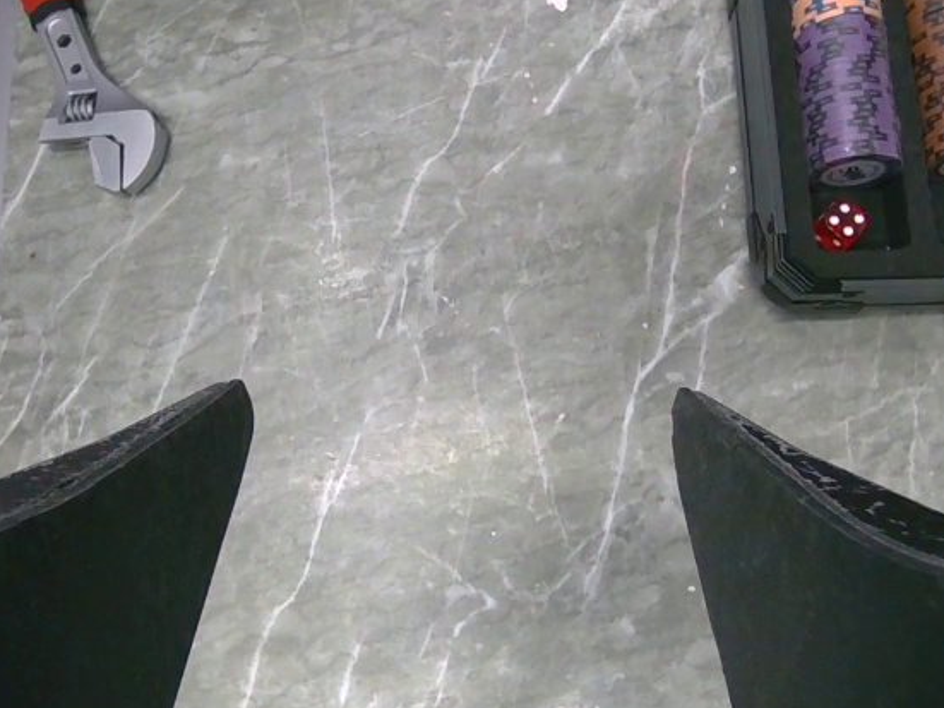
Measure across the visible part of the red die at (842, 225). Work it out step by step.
Actual span ~ 2.4 cm
Opposite edges: (821, 247), (861, 207)
Span in pixels = sqrt((861 - 821)**2 + (247 - 207)**2) = 57 px
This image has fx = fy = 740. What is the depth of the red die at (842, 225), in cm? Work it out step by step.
Distance from the camera = focal length * actual span / span in pixels = 740 * 2.4 / 57 = 31.2 cm
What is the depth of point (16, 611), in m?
0.076
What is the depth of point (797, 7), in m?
0.341
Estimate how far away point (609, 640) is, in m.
0.339
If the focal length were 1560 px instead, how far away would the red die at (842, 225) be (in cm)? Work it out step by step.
Distance from the camera = focal length * actual span / span in pixels = 1560 * 2.4 / 57 = 65.7 cm
